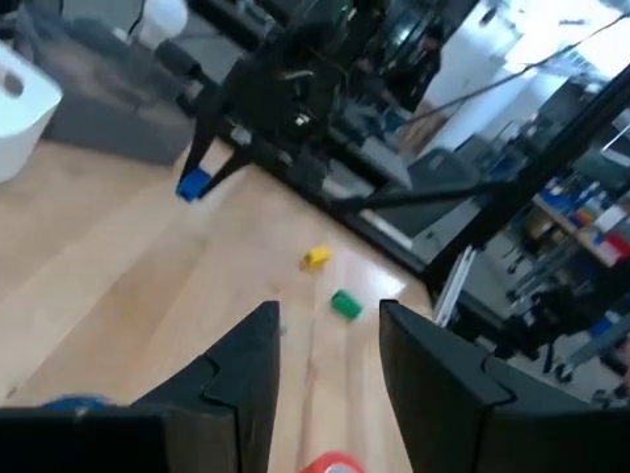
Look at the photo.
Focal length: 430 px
Q1. Estimate depth: the spot at [557, 99].
A1. 4.68 m

Q2. What's the distance to the spot at [320, 434] from the camera position?
A2. 0.35 m

Q3. How far does the spot at [45, 239] lie from the point of view of this shot?
A3. 0.31 m

Q4. depth of the spot at [19, 342]
A4. 0.24 m

